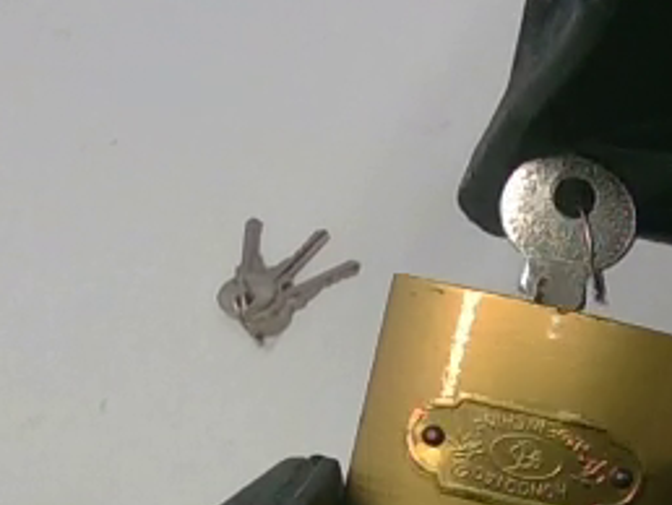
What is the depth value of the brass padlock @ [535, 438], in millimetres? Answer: Close to 131 millimetres.
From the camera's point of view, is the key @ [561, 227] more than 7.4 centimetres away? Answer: yes
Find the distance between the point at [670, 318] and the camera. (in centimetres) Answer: It's roughly 31.7 centimetres from the lens.
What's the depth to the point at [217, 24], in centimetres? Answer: The camera is 44.8 centimetres from the point at [217, 24].
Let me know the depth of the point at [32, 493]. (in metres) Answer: That's 0.334 metres.
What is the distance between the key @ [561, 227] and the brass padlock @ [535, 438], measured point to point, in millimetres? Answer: Close to 31 millimetres.
